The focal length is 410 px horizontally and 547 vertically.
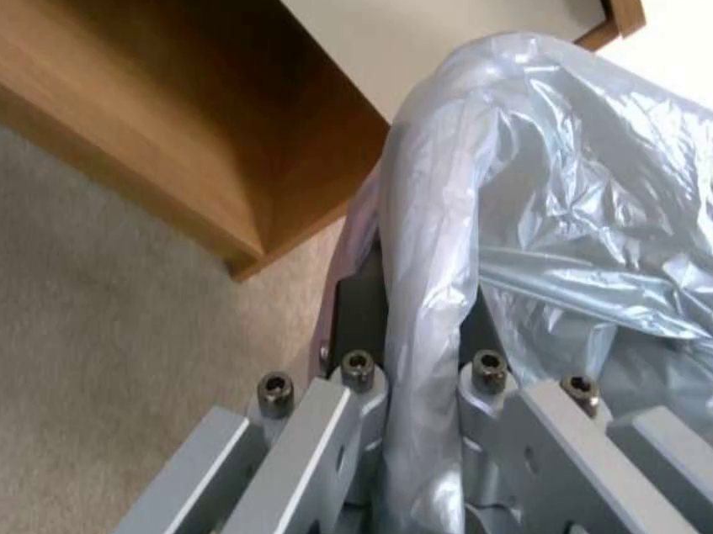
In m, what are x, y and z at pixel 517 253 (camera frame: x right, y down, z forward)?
(0.068, -0.004, 0.173)

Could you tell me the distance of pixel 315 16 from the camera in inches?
9.68

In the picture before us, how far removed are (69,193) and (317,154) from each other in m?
0.244

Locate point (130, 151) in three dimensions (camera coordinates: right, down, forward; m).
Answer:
(-0.206, -0.079, 0.376)

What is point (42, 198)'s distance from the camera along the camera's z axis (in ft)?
1.232

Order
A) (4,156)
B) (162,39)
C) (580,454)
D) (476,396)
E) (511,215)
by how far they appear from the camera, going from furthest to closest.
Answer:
1. (162,39)
2. (4,156)
3. (511,215)
4. (476,396)
5. (580,454)

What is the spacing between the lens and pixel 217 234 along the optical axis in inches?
17.60

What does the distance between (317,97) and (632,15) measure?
35.3 centimetres

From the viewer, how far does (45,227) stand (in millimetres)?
374

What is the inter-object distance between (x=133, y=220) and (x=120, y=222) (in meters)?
0.013

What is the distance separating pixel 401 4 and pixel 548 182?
12.7 cm

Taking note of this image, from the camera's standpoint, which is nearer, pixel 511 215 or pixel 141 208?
pixel 511 215

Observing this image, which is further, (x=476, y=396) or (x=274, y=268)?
(x=274, y=268)

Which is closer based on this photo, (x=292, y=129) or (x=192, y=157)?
(x=192, y=157)

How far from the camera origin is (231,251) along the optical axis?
47.6 cm

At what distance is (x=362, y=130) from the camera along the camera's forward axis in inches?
16.12

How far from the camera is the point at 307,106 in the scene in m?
0.511

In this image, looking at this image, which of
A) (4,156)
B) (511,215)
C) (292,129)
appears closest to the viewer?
(511,215)

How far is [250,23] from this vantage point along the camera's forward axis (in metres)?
0.529

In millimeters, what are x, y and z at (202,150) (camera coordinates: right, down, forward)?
(-162, -93, 433)

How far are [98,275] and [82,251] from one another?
0.86 inches

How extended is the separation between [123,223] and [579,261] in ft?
1.377

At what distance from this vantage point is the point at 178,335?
444 millimetres
